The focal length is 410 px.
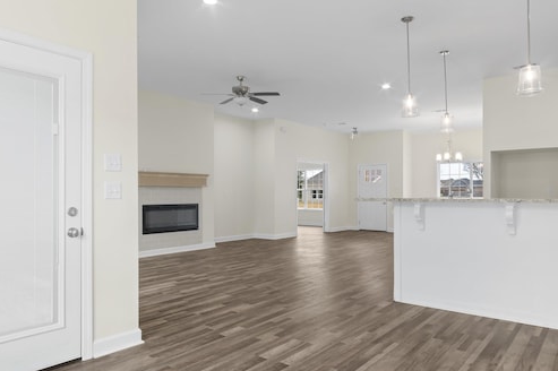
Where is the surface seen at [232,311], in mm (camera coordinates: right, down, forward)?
(-431, 1175, 3918)

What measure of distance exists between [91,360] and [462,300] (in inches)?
126

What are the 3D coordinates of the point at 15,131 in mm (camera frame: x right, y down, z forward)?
(-1570, -322, 2479)

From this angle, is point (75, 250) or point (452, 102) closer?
point (75, 250)

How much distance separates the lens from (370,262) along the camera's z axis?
21.6 ft

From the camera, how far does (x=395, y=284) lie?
438 cm

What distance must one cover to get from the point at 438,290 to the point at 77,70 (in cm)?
369

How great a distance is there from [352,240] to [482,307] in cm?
574

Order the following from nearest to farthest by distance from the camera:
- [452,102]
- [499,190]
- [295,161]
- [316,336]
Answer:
[316,336]
[499,190]
[452,102]
[295,161]

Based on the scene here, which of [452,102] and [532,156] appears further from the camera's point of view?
[452,102]

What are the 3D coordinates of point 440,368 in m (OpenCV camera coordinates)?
(1.05, 1.18, 2.70)

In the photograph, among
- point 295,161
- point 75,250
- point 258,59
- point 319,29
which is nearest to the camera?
point 75,250

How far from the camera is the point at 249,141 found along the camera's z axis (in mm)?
9893

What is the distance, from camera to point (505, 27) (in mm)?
4292

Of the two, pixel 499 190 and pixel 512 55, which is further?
pixel 499 190

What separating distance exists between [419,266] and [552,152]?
11.2 ft

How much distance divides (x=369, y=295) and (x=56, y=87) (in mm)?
3557

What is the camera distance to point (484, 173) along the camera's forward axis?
6.26 meters

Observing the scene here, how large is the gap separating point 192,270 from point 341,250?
10.4 ft

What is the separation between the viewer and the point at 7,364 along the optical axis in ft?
8.09

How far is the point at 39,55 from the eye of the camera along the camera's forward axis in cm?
256

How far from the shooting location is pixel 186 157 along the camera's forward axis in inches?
310

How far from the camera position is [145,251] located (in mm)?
7151
